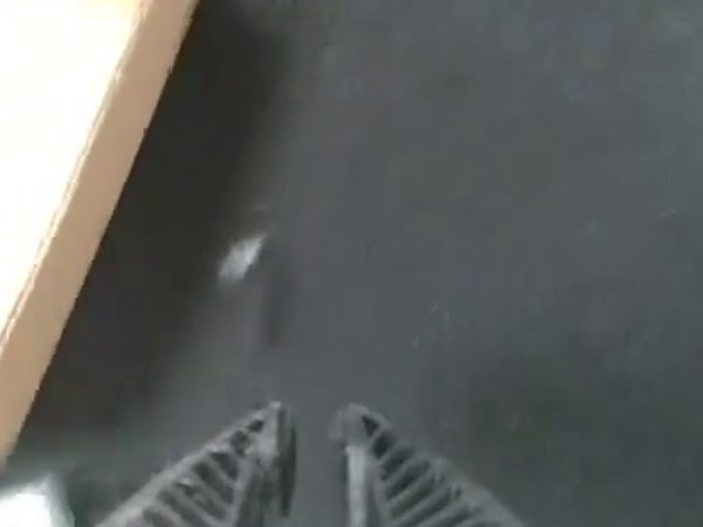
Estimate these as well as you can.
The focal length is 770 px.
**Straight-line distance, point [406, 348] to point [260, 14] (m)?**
0.098

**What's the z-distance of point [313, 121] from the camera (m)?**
0.210

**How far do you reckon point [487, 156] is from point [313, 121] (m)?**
0.049

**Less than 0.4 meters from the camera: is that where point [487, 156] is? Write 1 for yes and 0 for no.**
1

